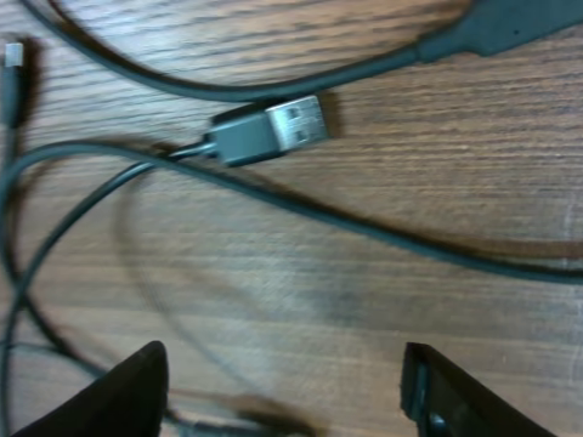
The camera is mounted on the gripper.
How far is the silvery USB plug near (270, 128) from me, looking through this camera?
Answer: 4.0 in
For the log: distance between the spot at (278, 228) and the silvery USB plug near (270, 128)?
Answer: 1.3 in
distance from the spot at (214, 33) to the spot at (511, 249)?
Answer: 3.8 in
Estimate the camera's range to the spot at (79, 266).
Answer: 5.9 in
Would you say the spot at (460, 290) lies more than 2 in from where the camera is?
Answer: Yes
Check whether the distance from the camera to the spot at (411, 63) is below 2 in.
Answer: No
